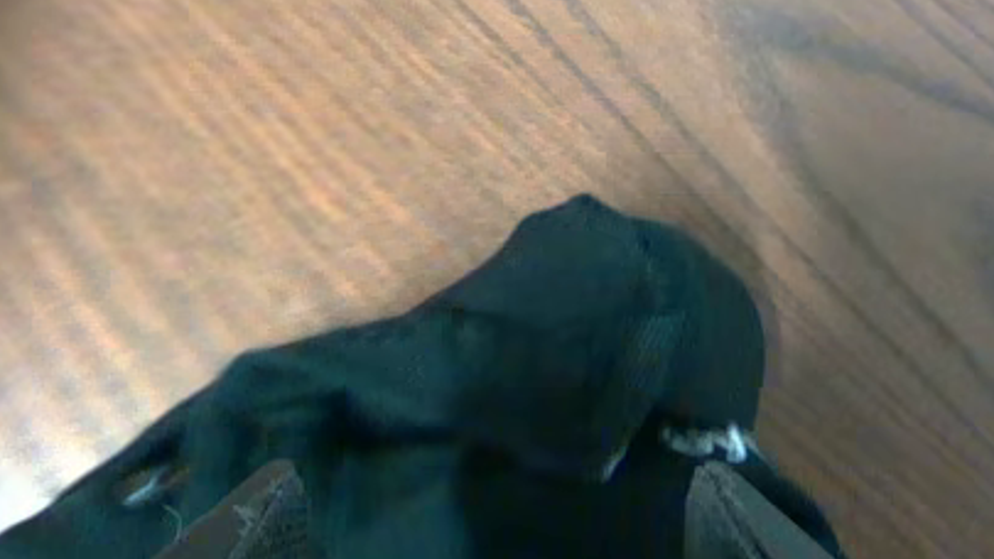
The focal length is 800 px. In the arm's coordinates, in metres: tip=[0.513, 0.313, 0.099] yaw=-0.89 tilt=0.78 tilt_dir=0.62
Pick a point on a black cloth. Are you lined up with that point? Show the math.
Black cloth: at (467, 415)
Where the gripper would land if it went straight down: (478, 528)
Offset right in the picture ≈ -0.002 m
Offset up in the picture ≈ 0.020 m
Picture right, in the arm's axes = (cos(yaw), sin(yaw)) = (cos(-0.89), sin(-0.89)) = (0.629, -0.777)
Picture up, in the arm's axes = (-sin(yaw), cos(yaw)) = (0.777, 0.629)
Move = offset right · picture right + offset up · picture up = -0.002 · (0.629, -0.777) + 0.020 · (0.777, 0.629) = (0.014, 0.014) m
Target = tip + move = (0.513, 0.313) + (0.014, 0.014) = (0.527, 0.327) m
Length of the move = √(0.014² + 0.014²) = 0.01980 m
Lined up (within 0.02 m)? 0.01980 < 0.02, so yes
